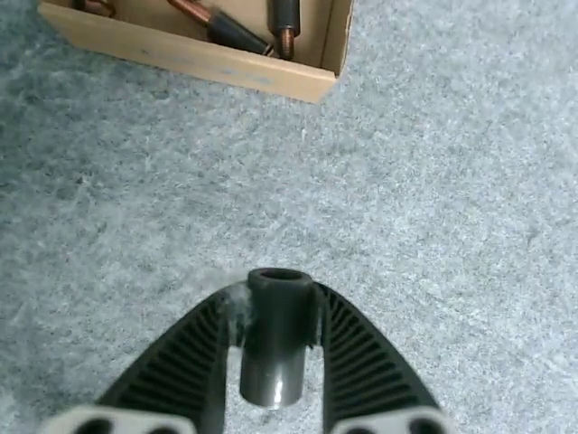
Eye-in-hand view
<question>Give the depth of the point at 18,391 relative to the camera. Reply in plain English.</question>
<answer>About 245 millimetres from the camera.</answer>
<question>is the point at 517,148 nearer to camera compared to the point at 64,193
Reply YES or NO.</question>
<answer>NO</answer>
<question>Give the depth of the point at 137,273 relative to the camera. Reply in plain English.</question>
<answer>255 millimetres or so.</answer>
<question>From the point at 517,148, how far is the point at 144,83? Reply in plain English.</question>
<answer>approx 265 millimetres</answer>
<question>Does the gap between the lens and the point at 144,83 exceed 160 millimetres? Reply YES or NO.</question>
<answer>YES</answer>
